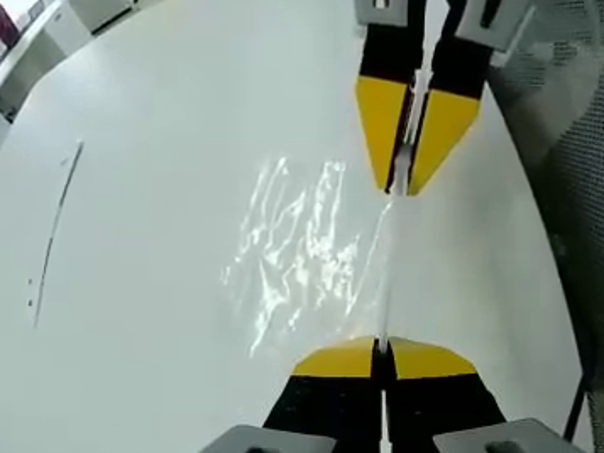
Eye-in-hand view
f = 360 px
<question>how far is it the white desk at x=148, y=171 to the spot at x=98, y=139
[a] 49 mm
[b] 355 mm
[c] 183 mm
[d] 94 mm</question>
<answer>[c]</answer>
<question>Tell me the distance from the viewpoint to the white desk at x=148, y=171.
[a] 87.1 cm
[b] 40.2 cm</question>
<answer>[b]</answer>
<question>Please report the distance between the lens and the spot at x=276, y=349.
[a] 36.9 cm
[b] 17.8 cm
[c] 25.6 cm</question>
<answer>[c]</answer>
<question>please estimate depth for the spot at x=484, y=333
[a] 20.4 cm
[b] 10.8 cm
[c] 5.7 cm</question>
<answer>[a]</answer>
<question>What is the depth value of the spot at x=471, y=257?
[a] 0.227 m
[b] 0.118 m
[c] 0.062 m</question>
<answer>[a]</answer>
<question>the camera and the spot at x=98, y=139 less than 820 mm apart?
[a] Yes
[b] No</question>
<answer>[a]</answer>
